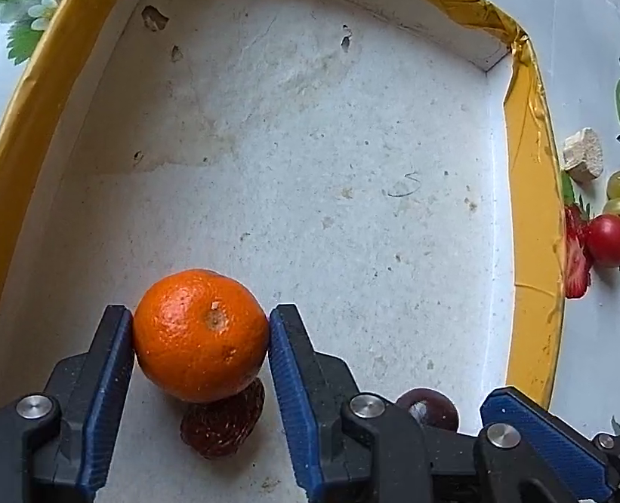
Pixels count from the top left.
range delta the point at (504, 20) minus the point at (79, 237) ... 6 cm.
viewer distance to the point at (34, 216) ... 12 cm.
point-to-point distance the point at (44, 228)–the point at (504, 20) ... 22 cm.
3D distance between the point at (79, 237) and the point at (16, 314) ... 3 cm.
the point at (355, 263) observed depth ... 17 cm.
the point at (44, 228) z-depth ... 13 cm.
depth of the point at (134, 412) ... 13 cm.
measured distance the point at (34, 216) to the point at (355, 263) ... 11 cm.
